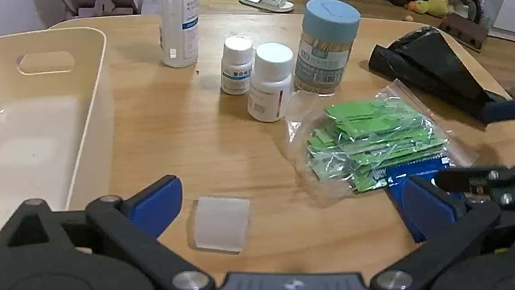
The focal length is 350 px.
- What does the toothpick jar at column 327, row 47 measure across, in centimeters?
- 4.6 centimeters.
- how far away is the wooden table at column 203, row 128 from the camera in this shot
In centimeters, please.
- 27.5 centimeters.
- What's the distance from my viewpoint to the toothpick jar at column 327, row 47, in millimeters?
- 299 millimeters.
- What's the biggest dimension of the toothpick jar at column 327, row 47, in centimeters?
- 8.9 centimeters.
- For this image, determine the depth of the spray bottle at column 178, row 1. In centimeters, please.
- 29.0 centimeters.
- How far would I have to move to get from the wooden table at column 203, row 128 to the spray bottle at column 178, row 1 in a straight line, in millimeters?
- 114 millimeters.
